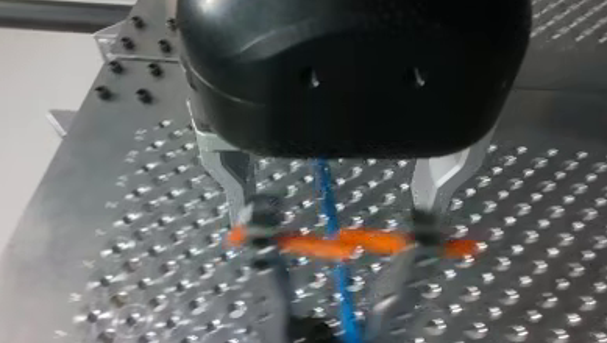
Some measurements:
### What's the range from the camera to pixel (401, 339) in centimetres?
23.1 cm

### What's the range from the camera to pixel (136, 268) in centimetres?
25.3 cm

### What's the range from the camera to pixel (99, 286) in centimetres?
24.6 cm

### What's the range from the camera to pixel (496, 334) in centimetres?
23.4 cm

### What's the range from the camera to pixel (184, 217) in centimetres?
27.6 cm

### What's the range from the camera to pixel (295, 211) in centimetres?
28.1 cm

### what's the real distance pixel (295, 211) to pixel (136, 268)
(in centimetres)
9.4 cm

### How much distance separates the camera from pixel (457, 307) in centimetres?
24.1 cm

